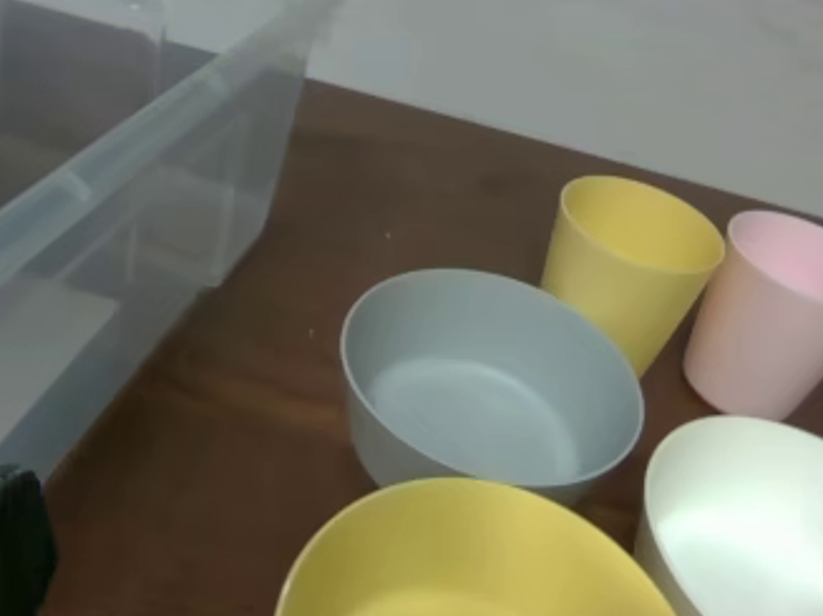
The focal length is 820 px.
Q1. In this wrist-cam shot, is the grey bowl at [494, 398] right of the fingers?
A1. Yes.

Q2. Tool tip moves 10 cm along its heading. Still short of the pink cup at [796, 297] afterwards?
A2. Yes.

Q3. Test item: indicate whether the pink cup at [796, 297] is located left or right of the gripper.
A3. right

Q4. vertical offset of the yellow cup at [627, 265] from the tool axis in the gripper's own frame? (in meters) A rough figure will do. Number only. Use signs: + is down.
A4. 0.08

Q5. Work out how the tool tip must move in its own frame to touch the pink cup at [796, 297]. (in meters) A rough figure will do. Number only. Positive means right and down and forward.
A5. [0.15, 0.09, 0.23]

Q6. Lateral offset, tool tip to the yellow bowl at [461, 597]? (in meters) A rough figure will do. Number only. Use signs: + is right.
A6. 0.01

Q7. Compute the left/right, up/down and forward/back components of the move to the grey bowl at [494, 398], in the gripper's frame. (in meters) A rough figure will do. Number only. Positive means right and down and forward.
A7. [0.03, 0.14, 0.23]

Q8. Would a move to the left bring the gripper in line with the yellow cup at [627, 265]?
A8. No.

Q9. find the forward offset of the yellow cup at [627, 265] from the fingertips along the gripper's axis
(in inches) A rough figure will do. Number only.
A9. 9

